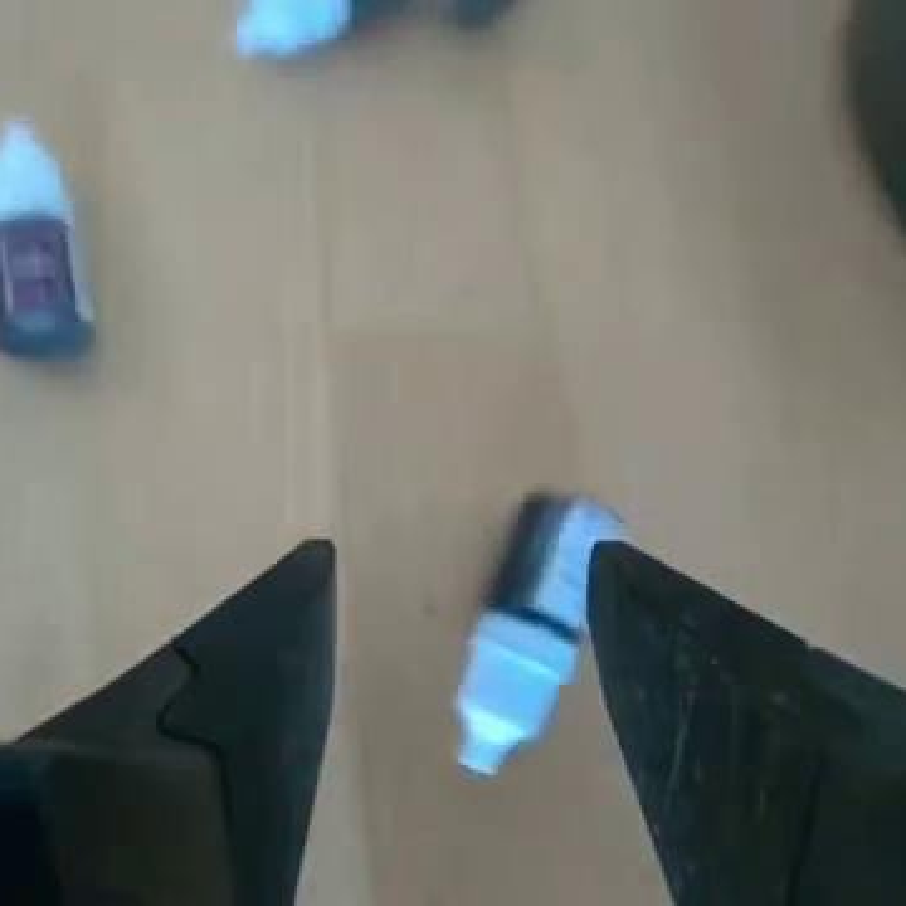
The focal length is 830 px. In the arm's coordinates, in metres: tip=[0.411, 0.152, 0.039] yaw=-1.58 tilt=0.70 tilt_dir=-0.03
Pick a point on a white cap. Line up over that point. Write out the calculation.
White cap: at (26, 190)
Spot straight below the gripper: (448, 632)
Gap right in the image ≈ -0.082 m
Gap up in the image ≈ 0.080 m
Image right, in the arm's axes = (cos(yaw), sin(yaw)) = (cos(-1.58), sin(-1.58)) = (-0.009, -1.000)
Image up, in the arm's axes = (-sin(yaw), cos(yaw)) = (1.000, -0.009)
Move = gap right × image right + gap up × image up = -0.082 × (-0.009, -1.000) + 0.080 × (1.000, -0.009) = (0.081, 0.081) m
New position = tip + move = (0.411, 0.152) + (0.081, 0.081) = (0.492, 0.233) m
Distance to move = √(0.081² + 0.081²) = 0.115 m
Lined up before moving (within 0.02 m)? 0.115 ≥ 0.02, so no
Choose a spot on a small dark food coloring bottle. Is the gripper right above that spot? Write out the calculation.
Small dark food coloring bottle: at (36, 293)
Spot straight below the gripper: (448, 632)
Gap right in the image ≈ -0.077 m
Gap up in the image ≈ 0.058 m
Image right, in the arm's axes = (cos(yaw), sin(yaw)) = (cos(-1.58), sin(-1.58)) = (-0.009, -1.000)
Image up, in the arm's axes = (-sin(yaw), cos(yaw)) = (1.000, -0.009)
Move = gap right × image right + gap up × image up = -0.077 × (-0.009, -1.000) + 0.058 × (1.000, -0.009) = (0.059, 0.076) m
New position = tip + move = (0.411, 0.152) + (0.059, 0.076) = (0.470, 0.228) m
Distance to move = √(0.059² + 0.076²) = 0.096 m
Lined up (within 0.02 m)? 0.096 ≥ 0.02, so no
